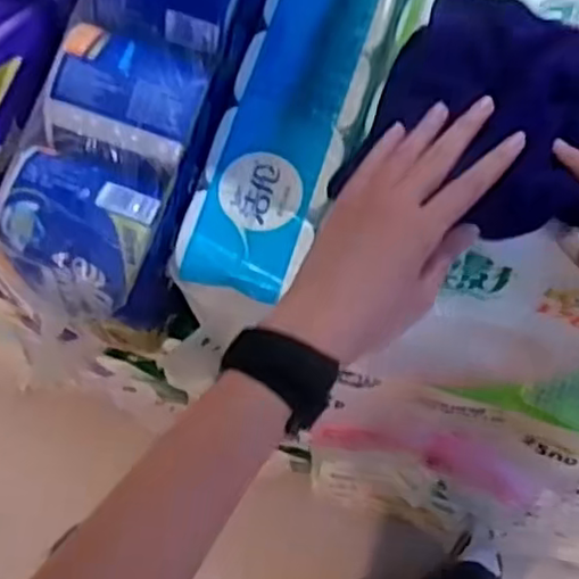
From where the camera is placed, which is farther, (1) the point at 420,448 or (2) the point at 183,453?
(1) the point at 420,448

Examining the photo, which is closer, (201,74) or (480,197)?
(480,197)

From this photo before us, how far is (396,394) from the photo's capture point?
58.6 centimetres

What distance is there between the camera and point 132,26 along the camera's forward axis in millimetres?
586

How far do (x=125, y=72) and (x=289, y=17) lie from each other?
0.497ft

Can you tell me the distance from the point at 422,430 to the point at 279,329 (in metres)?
0.302

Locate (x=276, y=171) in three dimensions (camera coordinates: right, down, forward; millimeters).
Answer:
(-8, -86, 594)

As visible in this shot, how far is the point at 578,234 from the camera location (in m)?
0.432

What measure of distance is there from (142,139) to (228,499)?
295 mm

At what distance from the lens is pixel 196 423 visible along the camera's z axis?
37.3 centimetres

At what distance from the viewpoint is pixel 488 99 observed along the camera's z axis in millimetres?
460

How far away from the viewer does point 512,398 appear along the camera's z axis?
1.736ft

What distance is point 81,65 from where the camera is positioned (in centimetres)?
56.3

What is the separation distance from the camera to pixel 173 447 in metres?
0.369

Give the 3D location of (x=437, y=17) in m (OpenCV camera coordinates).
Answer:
(0.092, -0.163, 0.489)

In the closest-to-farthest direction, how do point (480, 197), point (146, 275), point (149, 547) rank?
point (149, 547) < point (480, 197) < point (146, 275)

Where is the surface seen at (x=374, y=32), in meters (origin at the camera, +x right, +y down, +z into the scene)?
(0.069, -0.197, 0.626)

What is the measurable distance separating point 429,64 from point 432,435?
1.039ft

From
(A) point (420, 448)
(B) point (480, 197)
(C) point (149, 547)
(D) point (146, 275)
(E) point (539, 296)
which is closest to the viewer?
(C) point (149, 547)

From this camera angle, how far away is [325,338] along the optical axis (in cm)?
38.9

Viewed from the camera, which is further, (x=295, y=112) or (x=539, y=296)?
(x=295, y=112)

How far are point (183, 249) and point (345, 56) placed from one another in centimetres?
19.9

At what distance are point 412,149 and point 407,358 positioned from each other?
159 millimetres
